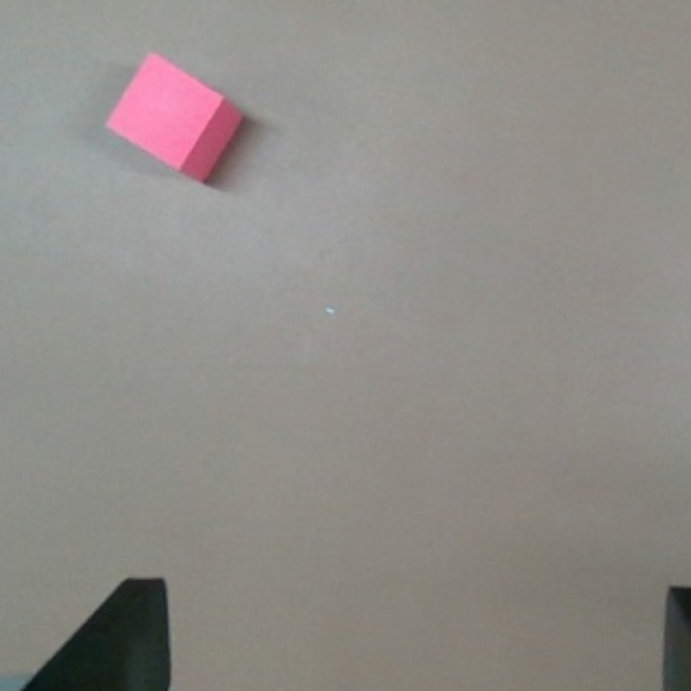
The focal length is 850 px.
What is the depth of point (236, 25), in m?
0.636
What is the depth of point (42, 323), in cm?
63.1
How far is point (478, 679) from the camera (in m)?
0.642
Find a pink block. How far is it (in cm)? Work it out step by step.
Pixel: (171, 114)
Edge pixels: (127, 87), (226, 147)
Size in the image = sqrt((226 - 127)**2 + (147 - 87)**2) = 116 px
Actual size ~ 7.8 cm
Distance from the camera = focal length * actual size / size in the image = 850 * 7.8 / 116 = 57.2 cm
